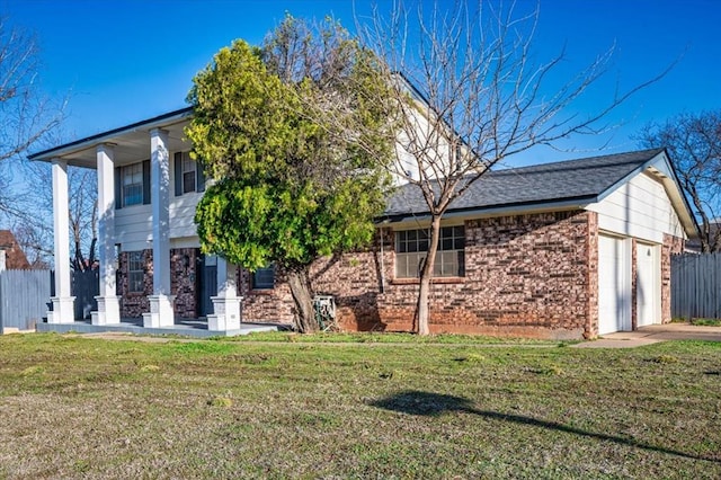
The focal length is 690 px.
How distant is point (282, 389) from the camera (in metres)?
8.27

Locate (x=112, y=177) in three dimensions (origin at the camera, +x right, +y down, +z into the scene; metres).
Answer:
(-6.96, -1.75, 19.38)

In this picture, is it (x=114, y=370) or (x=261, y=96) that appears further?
(x=261, y=96)

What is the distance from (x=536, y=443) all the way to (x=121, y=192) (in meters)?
19.7

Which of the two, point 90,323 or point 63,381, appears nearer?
point 63,381

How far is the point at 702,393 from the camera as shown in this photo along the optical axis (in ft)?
24.3

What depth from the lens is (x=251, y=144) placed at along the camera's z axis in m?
14.8

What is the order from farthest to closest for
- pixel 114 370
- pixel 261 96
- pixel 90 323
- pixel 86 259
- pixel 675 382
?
pixel 86 259 > pixel 90 323 > pixel 261 96 > pixel 114 370 > pixel 675 382

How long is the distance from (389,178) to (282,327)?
4743 millimetres

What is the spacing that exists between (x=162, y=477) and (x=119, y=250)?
18946mm

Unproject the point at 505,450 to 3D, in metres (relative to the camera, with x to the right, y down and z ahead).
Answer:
(1.12, 1.63, 5.37)

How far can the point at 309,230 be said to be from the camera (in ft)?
49.0

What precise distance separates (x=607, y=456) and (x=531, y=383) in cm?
299

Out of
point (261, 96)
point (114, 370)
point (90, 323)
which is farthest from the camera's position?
point (90, 323)

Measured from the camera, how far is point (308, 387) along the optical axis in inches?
329

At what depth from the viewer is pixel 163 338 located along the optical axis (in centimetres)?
1609

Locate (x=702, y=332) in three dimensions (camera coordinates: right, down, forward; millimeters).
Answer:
(7581, 2061, 15336)

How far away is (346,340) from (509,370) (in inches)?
199

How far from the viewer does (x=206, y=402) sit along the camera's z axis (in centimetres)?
755

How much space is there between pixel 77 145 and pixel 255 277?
20.9ft

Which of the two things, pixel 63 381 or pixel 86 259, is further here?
pixel 86 259

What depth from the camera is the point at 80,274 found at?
74.5ft

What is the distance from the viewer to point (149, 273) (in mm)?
21734
